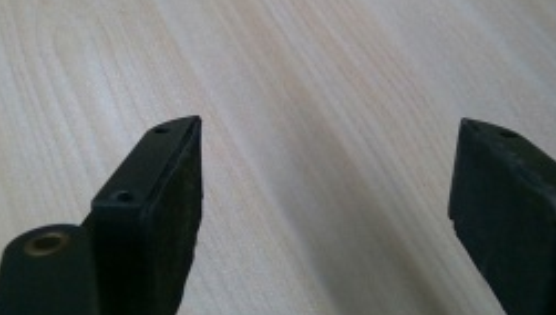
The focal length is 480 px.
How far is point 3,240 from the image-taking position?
0.161 metres

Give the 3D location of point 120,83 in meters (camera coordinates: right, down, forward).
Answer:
(-0.053, -0.025, 0.163)

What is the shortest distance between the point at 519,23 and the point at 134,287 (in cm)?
13.0

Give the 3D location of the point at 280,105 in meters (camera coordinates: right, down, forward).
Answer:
(0.001, -0.016, 0.151)

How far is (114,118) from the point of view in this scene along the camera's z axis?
161 mm

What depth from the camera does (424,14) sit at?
14.6 centimetres

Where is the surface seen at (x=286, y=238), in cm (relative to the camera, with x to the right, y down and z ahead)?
(0.3, 2.3, 14.4)

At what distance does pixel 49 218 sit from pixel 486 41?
0.487 feet

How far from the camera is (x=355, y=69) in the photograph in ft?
0.485

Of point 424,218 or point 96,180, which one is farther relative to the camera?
point 96,180

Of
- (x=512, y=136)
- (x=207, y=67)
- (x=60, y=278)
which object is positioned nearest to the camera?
(x=60, y=278)

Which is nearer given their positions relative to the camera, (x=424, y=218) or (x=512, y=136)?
(x=512, y=136)

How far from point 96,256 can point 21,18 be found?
142 millimetres

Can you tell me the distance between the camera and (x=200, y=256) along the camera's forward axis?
14.8 centimetres

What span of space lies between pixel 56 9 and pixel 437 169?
0.144 metres

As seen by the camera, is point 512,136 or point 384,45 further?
point 384,45

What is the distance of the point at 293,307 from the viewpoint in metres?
0.140

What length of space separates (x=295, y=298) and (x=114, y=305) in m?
0.077

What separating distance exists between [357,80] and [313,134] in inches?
0.84

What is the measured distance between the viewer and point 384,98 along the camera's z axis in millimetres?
145

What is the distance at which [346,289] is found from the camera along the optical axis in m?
0.138

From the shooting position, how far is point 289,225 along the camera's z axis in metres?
0.144

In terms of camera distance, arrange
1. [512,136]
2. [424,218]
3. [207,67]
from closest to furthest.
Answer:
1. [512,136]
2. [424,218]
3. [207,67]
